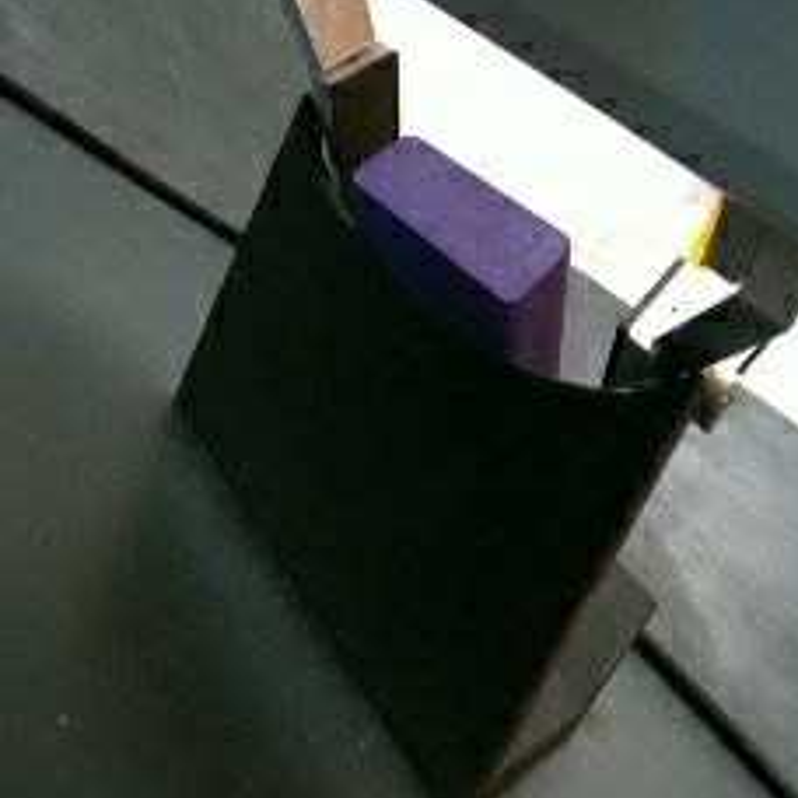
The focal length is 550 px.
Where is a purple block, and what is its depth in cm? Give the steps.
Pixel: (484, 260)
Edges: (353, 175), (560, 313)
Size in the image = sqrt((560 - 353)**2 + (313 - 175)**2) = 249 px
Real size ~ 5.5 cm
Depth = focal length * real size / size in the image = 550 * 5.5 / 249 = 12.1 cm
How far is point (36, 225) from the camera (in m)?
0.19
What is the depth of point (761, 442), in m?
0.38
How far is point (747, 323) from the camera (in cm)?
8.7
